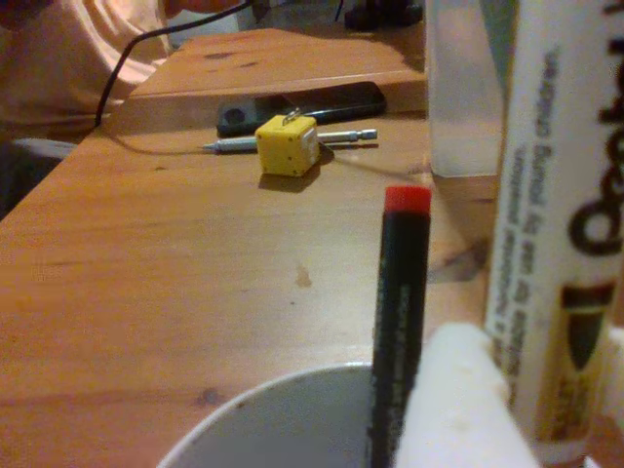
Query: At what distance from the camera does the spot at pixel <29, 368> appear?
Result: 5.5 in
